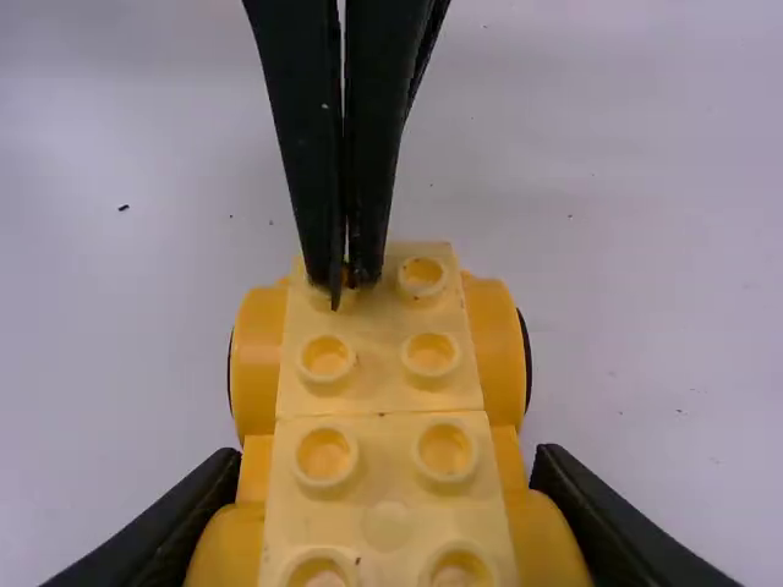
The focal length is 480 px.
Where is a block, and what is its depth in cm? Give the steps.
Pixel: (384, 500)
Edges: (268, 498), (502, 498)
Span in the image = 502 - 268 = 234 px
Real span ≈ 3.2 cm
Depth = focal length * real span / span in the image = 480 * 3.2 / 234 = 6.6 cm
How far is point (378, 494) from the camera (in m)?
0.065
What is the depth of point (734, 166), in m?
0.180
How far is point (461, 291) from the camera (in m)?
0.088
